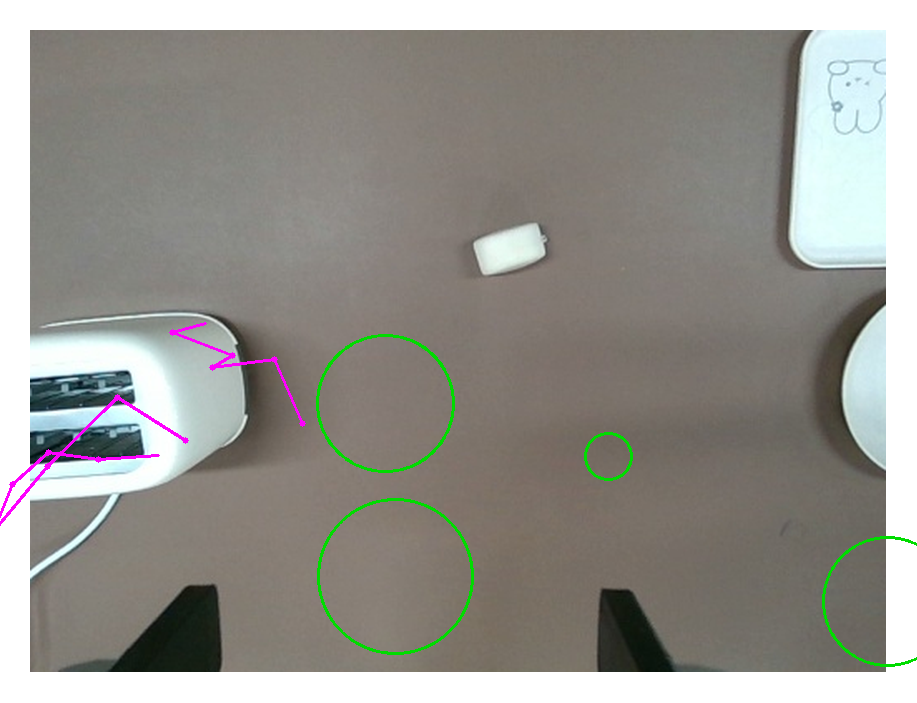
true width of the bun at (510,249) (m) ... 0.04
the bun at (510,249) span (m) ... 0.07
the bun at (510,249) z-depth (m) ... 0.59
